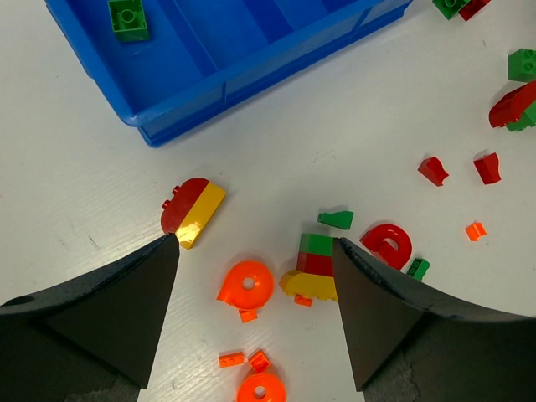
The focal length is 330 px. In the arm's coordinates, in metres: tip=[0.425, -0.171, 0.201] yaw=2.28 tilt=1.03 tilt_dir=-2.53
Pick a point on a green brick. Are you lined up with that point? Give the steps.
Green brick: at (313, 243)
Going straight down, the gripper lands at: (234, 245)
Error right in the picture ≈ 0.076 m
Error up in the picture ≈ 0.002 m
Picture right, in the arm's axes = (cos(yaw), sin(yaw)) = (cos(2.28), sin(2.28)) = (-0.651, 0.759)
Picture up, in the arm's axes = (-sin(yaw), cos(yaw)) = (-0.759, -0.651)
Move = error right * picture right + error up * picture up = 0.076 * (-0.651, 0.759) + 0.002 * (-0.759, -0.651) = (-0.051, 0.056) m
Target = tip + move = (0.425, -0.171) + (-0.051, 0.056) = (0.374, -0.115) m
Distance to move = sqrt((-0.051)^2 + 0.056^2) = 0.076 m
Lined up (within 0.02 m)? 0.076 >= 0.02, so no
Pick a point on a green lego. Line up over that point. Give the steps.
Green lego: at (127, 14)
Going straight down, the gripper lands at: (234, 245)
Error right in the picture ≈ -0.111 m
Error up in the picture ≈ 0.223 m
Picture right, in the arm's axes = (cos(yaw), sin(yaw)) = (cos(2.28), sin(2.28)) = (-0.651, 0.759)
Picture up, in the arm's axes = (-sin(yaw), cos(yaw)) = (-0.759, -0.651)
Move = error right * picture right + error up * picture up = -0.111 * (-0.651, 0.759) + 0.223 * (-0.759, -0.651) = (-0.097, -0.229) m
Target = tip + move = (0.425, -0.171) + (-0.097, -0.229) = (0.328, -0.400) m
Distance to move = sqrt((-0.097)^2 + (-0.229)^2) = 0.249 m
Lined up before the move (within 0.02 m)? 0.249 >= 0.02, so no
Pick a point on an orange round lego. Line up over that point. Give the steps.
Orange round lego: at (272, 389)
Going straight down, the gripper lands at: (234, 245)
Error right in the picture ≈ 0.040 m
Error up in the picture ≈ -0.138 m
Picture right, in the arm's axes = (cos(yaw), sin(yaw)) = (cos(2.28), sin(2.28)) = (-0.651, 0.759)
Picture up, in the arm's axes = (-sin(yaw), cos(yaw)) = (-0.759, -0.651)
Move = error right * picture right + error up * picture up = 0.040 * (-0.651, 0.759) + (-0.138) * (-0.759, -0.651) = (0.079, 0.120) m
Target = tip + move = (0.425, -0.171) + (0.079, 0.120) = (0.504, -0.051) m
Distance to move = sqrt(0.079^2 + 0.120^2) = 0.144 m
Lined up before the move (within 0.02 m)? 0.144 >= 0.02, so no
